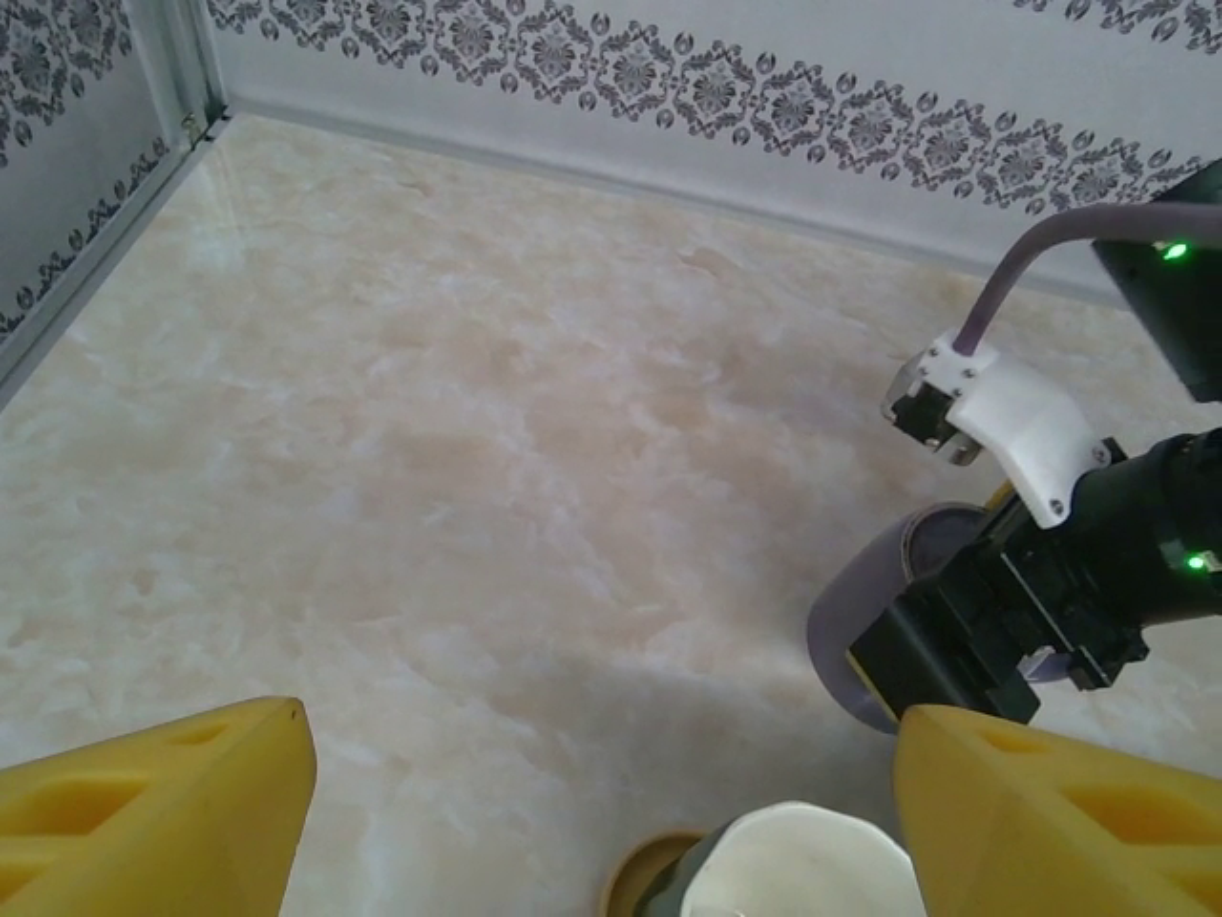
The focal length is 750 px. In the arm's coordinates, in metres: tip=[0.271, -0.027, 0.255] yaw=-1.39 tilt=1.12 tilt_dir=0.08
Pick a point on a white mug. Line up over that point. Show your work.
White mug: at (802, 870)
Spot straight below the gripper: below the picture
Gap right in the picture ≈ 0.087 m
Gap up in the picture ≈ 0.009 m
Picture right, in the arm's axes = (cos(yaw), sin(yaw)) = (cos(-1.39), sin(-1.39)) = (0.180, -0.984)
Picture up, in the arm's axes = (-sin(yaw), cos(yaw)) = (0.984, 0.180)
Move = gap right × picture right + gap up × picture up = 0.087 × (0.180, -0.984) + 0.009 × (0.984, 0.180) = (0.025, -0.084) m
Target = tip + move = (0.271, -0.027) + (0.025, -0.084) = (0.296, -0.111) m
Length of the move = √(0.025² + (-0.084)²) = 0.088 m
Lined up before moving (within 0.02 m)? 0.088 ≥ 0.02, so no
